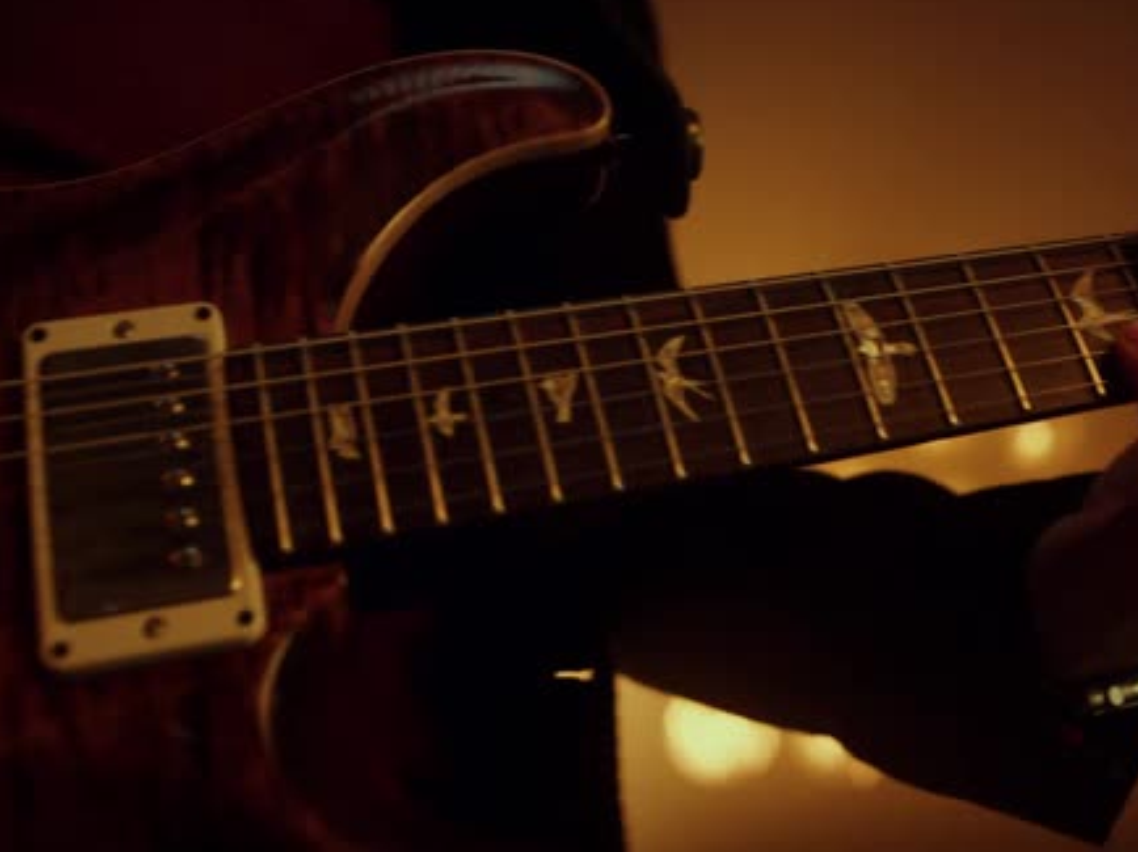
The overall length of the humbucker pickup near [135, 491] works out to 0.087 meters.
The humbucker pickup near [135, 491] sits 0.258 meters from the camera.
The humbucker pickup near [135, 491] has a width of 0.051 meters.
